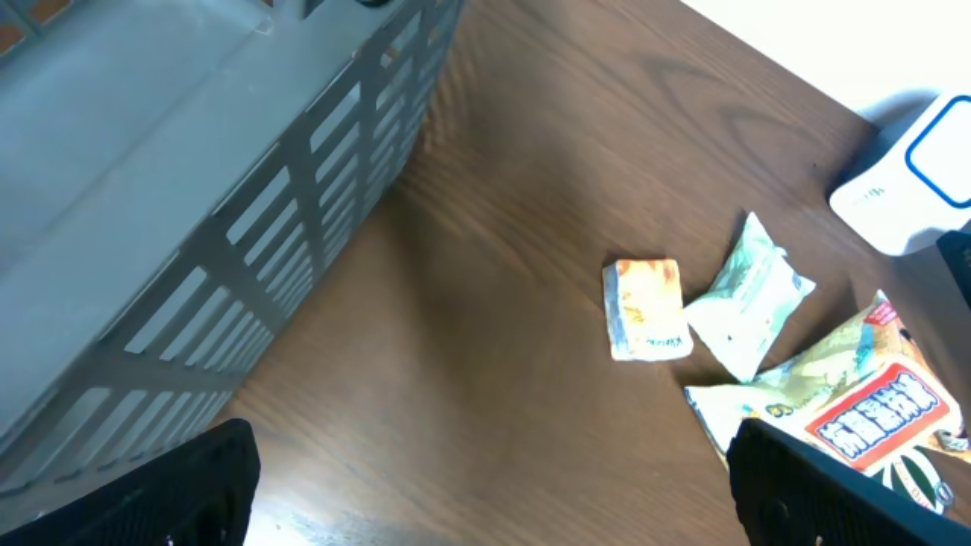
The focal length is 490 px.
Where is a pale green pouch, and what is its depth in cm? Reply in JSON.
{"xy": [739, 313], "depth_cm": 37.2}
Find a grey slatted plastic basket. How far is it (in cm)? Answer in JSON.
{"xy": [88, 323], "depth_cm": 7.9}
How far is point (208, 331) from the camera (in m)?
0.159
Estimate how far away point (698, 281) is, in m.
0.411
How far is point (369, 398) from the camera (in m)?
0.330
